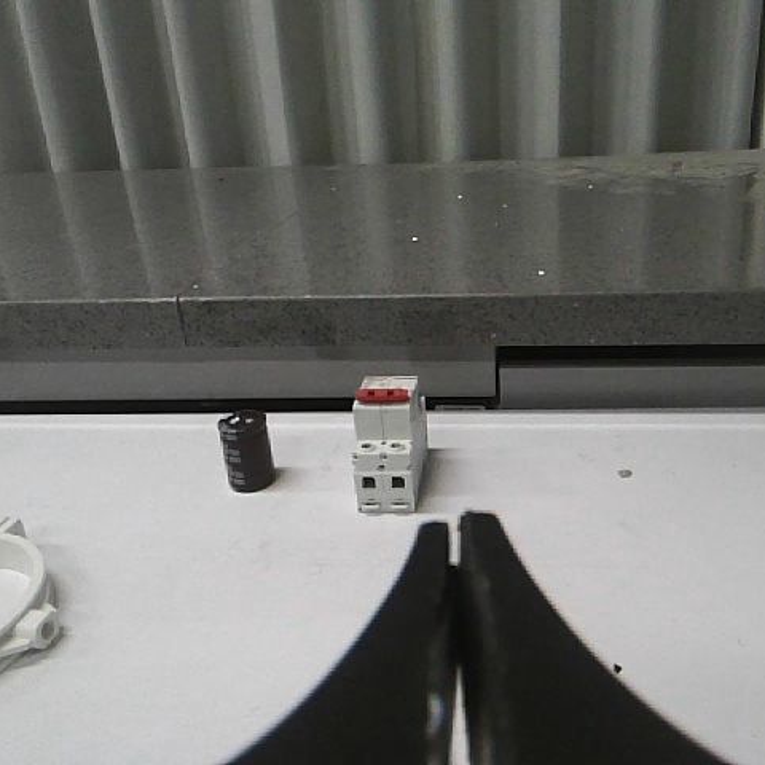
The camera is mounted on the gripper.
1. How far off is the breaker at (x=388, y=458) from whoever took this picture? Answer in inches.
roughly 18.3 inches
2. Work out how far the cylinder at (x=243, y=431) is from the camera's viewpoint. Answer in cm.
roughly 49.3 centimetres
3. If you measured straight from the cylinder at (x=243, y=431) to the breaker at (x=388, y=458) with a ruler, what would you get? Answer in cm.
roughly 9.9 centimetres
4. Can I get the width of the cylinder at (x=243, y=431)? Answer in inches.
roughly 1.2 inches
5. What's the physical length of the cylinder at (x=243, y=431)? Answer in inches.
roughly 2.0 inches
